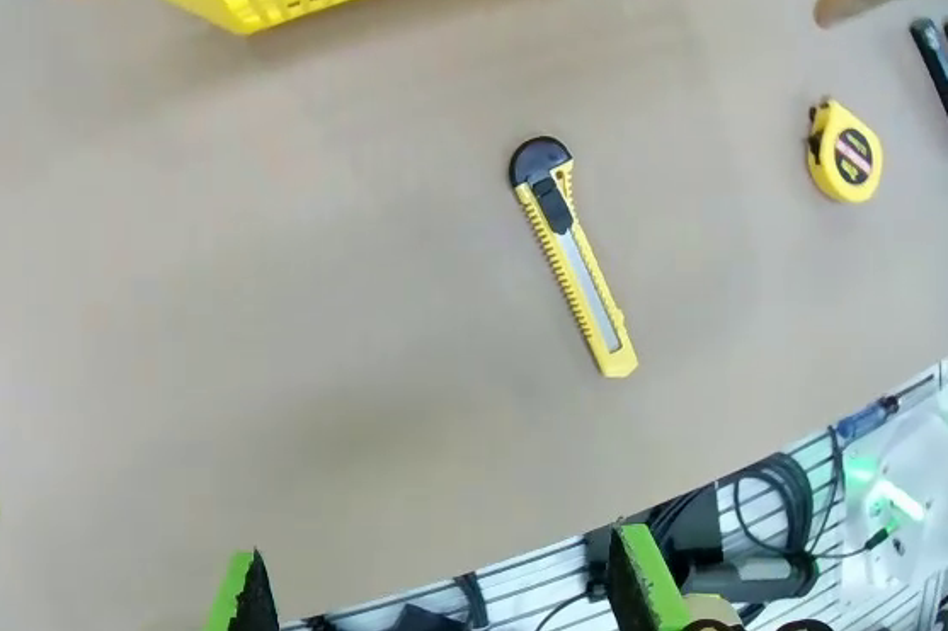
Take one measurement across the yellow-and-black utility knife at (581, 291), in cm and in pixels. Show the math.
Actual span ≈ 14.3 cm
Opposite edges: (531, 140), (610, 376)
Span in the image = √((610 − 531)² + (376 − 140)²) = 249 px
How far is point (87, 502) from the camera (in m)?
0.359
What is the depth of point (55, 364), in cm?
34.1
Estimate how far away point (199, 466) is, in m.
0.357
